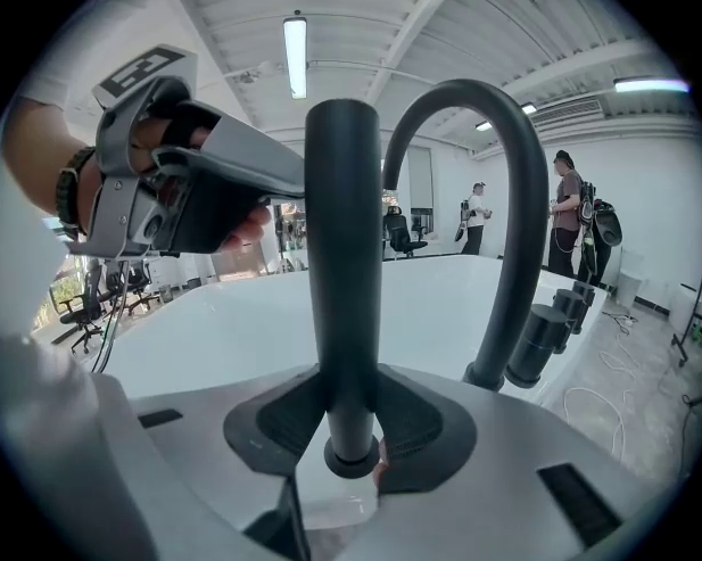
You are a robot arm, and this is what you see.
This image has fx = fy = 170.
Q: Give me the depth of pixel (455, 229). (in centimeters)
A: Looks like 358.7 centimeters.
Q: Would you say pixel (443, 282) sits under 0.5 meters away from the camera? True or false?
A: false
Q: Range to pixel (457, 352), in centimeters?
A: Depth: 74.7 centimeters.
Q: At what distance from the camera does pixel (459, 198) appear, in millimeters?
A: It's 3402 millimeters away.
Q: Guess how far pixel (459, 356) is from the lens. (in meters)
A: About 0.720 meters.
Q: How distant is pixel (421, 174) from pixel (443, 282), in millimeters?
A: Roughly 3549 millimeters.
